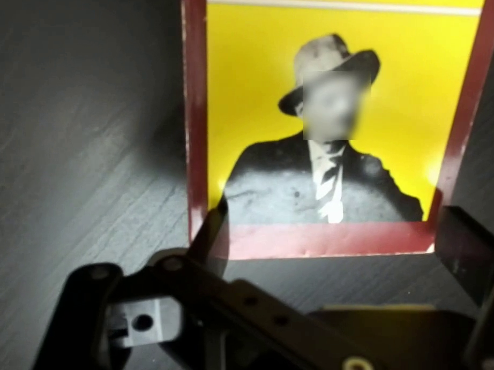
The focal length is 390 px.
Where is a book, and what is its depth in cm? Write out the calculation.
Location: (335, 69)
Edges: (185, 121), (472, 121)
Span in the image = 472 − 185 = 287 px
Real span ≈ 10.5 cm
Depth = focal length × real span / span in the image = 390 × 10.5 / 287 = 14.3 cm
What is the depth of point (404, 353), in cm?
8.2
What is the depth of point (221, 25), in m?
0.122
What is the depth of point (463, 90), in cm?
14.1
